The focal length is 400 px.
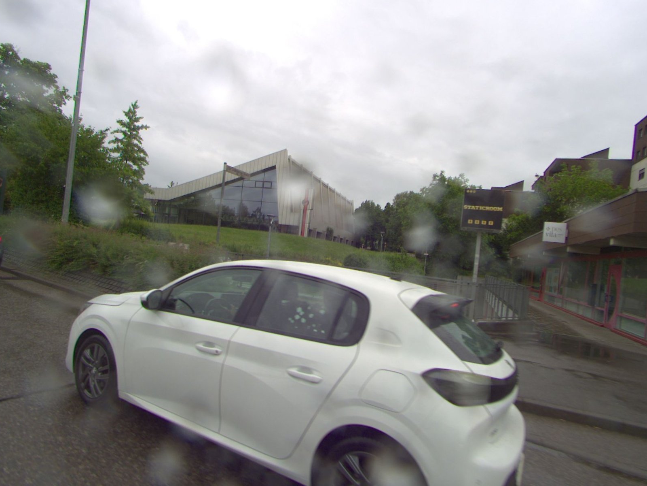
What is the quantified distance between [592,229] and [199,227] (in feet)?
174

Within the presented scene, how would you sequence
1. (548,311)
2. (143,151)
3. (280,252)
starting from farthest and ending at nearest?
1. (280,252)
2. (143,151)
3. (548,311)

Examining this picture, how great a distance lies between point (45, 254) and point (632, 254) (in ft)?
58.3

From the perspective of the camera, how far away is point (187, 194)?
69.4m

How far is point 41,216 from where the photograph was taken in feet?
45.7

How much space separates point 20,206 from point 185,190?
2269 inches

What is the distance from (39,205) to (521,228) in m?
36.0

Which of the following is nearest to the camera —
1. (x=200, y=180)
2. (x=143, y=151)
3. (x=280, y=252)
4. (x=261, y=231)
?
(x=143, y=151)

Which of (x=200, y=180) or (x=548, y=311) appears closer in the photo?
(x=548, y=311)

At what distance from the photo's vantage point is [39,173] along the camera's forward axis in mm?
13817

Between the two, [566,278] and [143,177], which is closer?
[566,278]

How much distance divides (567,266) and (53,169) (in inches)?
935

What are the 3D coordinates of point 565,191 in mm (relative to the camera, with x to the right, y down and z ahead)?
(20667, -4211, 34864)

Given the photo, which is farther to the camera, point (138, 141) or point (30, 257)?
point (138, 141)

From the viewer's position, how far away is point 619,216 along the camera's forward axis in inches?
455

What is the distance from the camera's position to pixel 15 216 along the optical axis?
1406cm

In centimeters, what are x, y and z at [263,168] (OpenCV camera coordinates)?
(-979, -1168, 6538)

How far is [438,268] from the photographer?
47.9 m

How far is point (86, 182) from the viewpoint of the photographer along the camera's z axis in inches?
558

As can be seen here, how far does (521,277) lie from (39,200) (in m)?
37.2

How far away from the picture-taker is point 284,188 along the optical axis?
64.2 meters

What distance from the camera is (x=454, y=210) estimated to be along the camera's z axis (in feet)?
139

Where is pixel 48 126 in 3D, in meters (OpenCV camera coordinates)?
(-9.91, -4.03, 14.22)
